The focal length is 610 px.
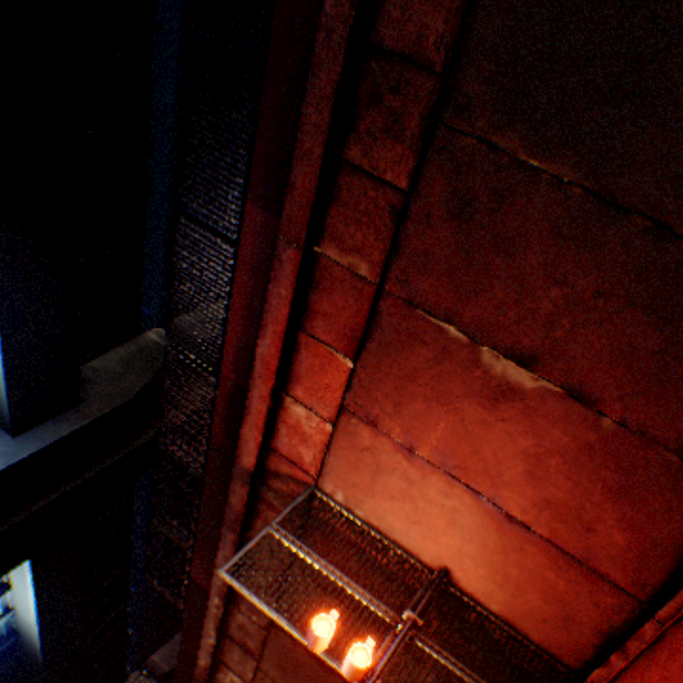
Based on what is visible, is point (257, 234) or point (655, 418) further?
point (257, 234)

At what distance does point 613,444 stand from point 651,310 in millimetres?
1616

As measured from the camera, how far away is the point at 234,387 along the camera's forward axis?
1008cm

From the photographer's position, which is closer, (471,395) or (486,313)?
(486,313)

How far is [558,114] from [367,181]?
2.20m

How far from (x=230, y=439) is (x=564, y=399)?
6.12 meters

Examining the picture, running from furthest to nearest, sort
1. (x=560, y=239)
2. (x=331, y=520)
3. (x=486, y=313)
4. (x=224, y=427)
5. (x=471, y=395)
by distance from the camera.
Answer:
1. (x=224, y=427)
2. (x=331, y=520)
3. (x=471, y=395)
4. (x=486, y=313)
5. (x=560, y=239)

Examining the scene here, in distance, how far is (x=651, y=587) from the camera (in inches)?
269

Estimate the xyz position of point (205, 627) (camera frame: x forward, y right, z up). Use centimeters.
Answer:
(1333, -296, -637)

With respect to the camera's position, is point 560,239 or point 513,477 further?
point 513,477

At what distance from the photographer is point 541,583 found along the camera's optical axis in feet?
25.4

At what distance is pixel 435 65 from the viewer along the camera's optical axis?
6042 mm

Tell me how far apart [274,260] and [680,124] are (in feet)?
16.9

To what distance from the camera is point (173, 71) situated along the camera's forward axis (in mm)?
18920

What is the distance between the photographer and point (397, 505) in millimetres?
8722

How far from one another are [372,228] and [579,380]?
9.50 feet

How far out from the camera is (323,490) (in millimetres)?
9539

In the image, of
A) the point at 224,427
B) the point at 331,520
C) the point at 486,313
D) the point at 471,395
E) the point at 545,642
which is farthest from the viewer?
the point at 224,427

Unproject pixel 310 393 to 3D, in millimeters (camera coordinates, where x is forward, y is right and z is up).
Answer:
(8810, -418, -776)

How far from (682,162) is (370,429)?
16.4ft

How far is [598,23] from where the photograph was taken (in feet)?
16.9

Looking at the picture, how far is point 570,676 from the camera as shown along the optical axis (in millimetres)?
7891

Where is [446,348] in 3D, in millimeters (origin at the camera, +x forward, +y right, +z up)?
(7214, 1288, -94)
